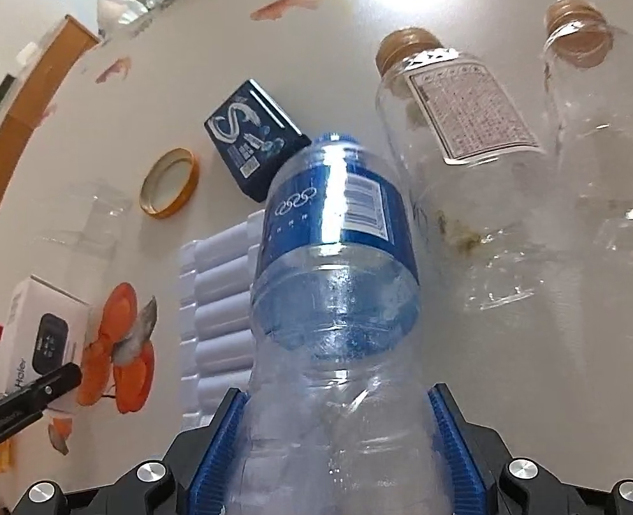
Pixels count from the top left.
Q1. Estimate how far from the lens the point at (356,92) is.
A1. Roughly 24.7 centimetres

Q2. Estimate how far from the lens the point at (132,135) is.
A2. Roughly 36.2 centimetres

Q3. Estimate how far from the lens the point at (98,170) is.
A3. Roughly 37.3 centimetres

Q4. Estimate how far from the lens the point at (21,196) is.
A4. Roughly 50.0 centimetres

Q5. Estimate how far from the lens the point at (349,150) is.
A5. Roughly 15.5 centimetres

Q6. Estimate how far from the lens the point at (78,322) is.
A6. Roughly 26.4 centimetres

